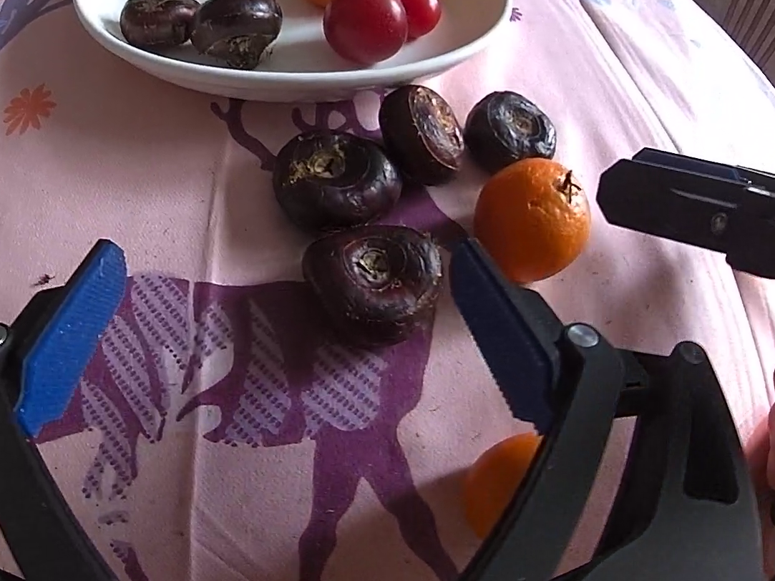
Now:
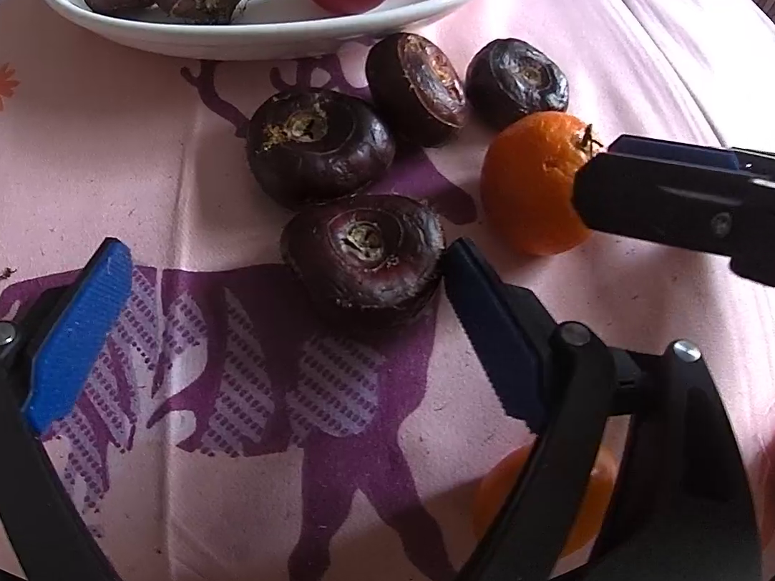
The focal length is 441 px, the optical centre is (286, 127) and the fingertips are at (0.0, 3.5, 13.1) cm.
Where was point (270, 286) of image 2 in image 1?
[290, 300]
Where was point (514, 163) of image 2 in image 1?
[503, 202]
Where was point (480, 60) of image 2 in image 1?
[479, 110]
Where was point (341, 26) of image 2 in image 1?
[360, 78]
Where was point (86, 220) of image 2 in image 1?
[123, 235]
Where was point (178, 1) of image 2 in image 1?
[214, 43]
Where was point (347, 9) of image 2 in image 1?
[364, 60]
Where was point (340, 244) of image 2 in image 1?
[353, 266]
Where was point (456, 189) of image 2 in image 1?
[453, 223]
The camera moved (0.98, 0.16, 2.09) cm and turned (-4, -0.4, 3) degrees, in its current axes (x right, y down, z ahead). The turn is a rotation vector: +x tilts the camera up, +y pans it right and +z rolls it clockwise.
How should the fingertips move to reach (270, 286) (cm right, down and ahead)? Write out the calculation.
Match in image 1: (290, 300)
Lens distortion: too large to triangulate
Depth: about 12.3 cm
Right of the camera: about -0.5 cm
Down from the camera: about 4.6 cm
From the fingertips = (right, down, depth) - fingertips = (-0.5, 4.6, 12.3) - (0.0, 3.5, 13.1) = (-0.5, 1.1, -0.8) cm
Would closing now pinch that exact spot? yes
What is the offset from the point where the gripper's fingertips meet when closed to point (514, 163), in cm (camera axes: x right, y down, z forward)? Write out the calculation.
Match in image 1: (503, 202)
Lens distortion: too large to triangulate
Depth: about 11.3 cm
Right of the camera: about 6.5 cm
Down from the camera: about 1.0 cm
From the fingertips = (right, down, depth) - fingertips = (6.5, 1.0, 11.3) - (0.0, 3.5, 13.1) = (6.5, -2.5, -1.8) cm
Would closing now pinch that exact spot? no
